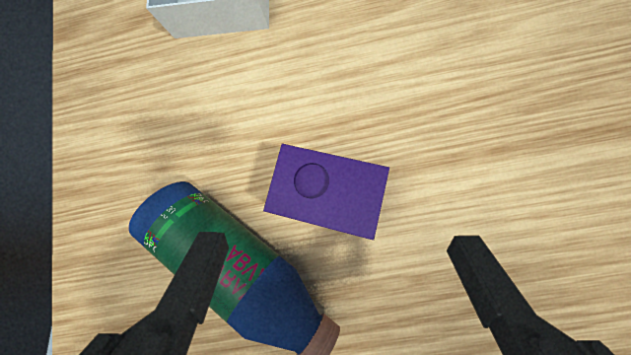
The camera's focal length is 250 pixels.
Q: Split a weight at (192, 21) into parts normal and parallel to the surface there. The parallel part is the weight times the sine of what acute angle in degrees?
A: 90°.
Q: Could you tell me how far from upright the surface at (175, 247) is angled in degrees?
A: 86°.
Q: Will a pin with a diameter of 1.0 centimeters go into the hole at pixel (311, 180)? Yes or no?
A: Yes.
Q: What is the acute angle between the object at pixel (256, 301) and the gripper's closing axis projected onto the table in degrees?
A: 36°.
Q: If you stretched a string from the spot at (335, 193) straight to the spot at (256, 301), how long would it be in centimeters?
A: 7.7 centimeters.
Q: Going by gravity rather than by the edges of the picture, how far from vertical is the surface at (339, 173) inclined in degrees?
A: 90°.
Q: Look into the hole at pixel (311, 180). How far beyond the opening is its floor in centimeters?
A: 0.5 centimeters.
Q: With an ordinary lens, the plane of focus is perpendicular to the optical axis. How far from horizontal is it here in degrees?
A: 10°.
